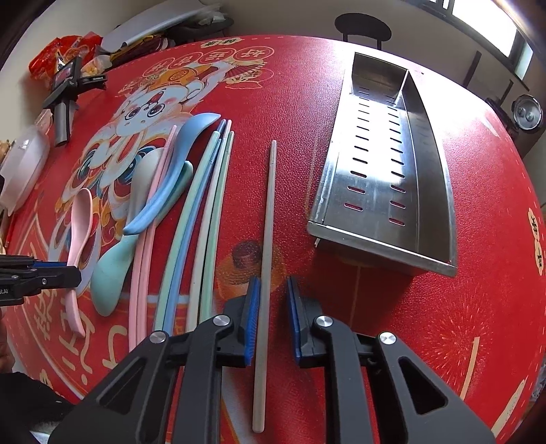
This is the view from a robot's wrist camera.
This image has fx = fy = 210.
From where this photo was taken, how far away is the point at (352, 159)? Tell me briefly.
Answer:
In camera coordinates, the point at (352, 159) has a depth of 16.7 centimeters.
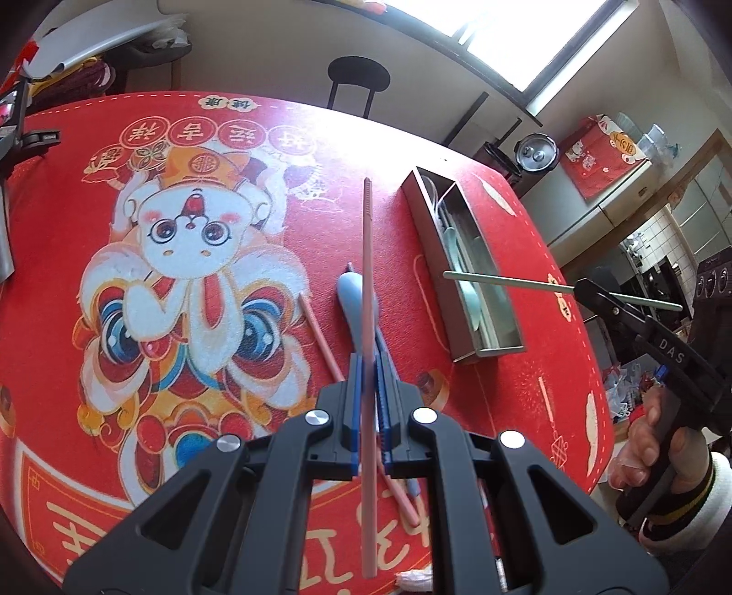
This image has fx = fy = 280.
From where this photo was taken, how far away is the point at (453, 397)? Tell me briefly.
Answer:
In camera coordinates, the point at (453, 397) has a depth of 26.6 centimeters.
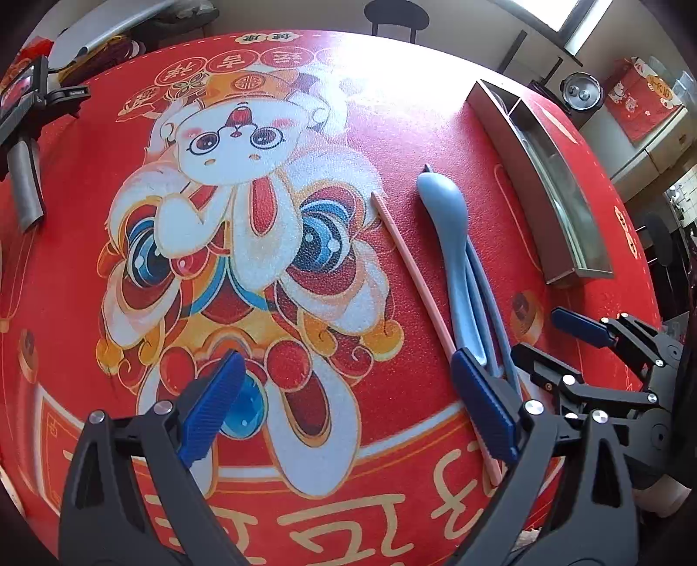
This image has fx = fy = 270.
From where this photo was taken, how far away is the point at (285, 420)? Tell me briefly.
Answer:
In camera coordinates, the point at (285, 420) has a depth of 12.7 centimeters.
